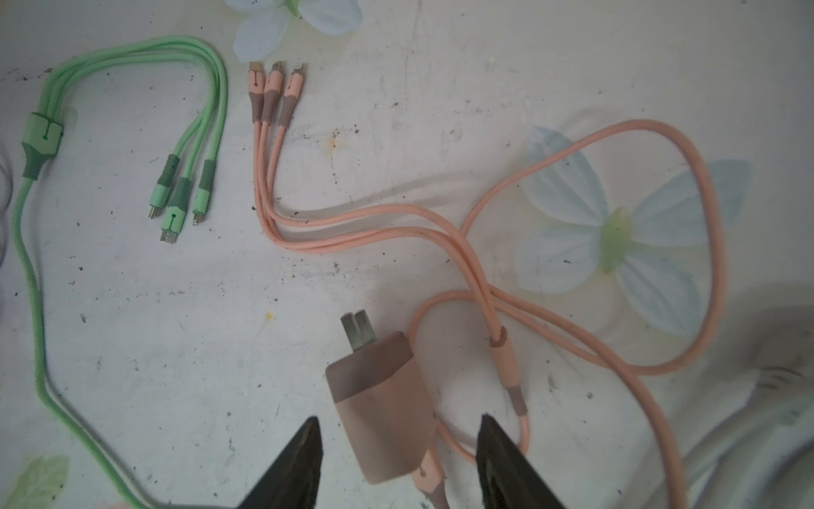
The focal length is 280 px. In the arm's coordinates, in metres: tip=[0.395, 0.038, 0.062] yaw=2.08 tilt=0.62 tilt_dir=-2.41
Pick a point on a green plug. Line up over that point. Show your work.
Green plug: pixel (176, 207)
Spot straight below the gripper: (407, 411)
Offset right in the picture ≈ -0.149 m
Offset up in the picture ≈ 0.095 m
Picture right, in the arm's axes = (cos(yaw), sin(yaw)) = (cos(2.08), sin(2.08)) = (-0.487, 0.873)
Picture up, in the arm's axes = (-sin(yaw), cos(yaw)) = (-0.873, -0.487)
Move = offset right · picture right + offset up · picture up = -0.149 · (-0.487, 0.873) + 0.095 · (-0.873, -0.487) = (-0.010, -0.176) m
Target = tip + move = (0.395, 0.038) + (-0.010, -0.176) = (0.385, -0.138) m
Length of the move = √((-0.010)² + (-0.176)²) = 0.176 m
Lined up before the move (within 0.02 m)? 0.176 ≥ 0.02, so no
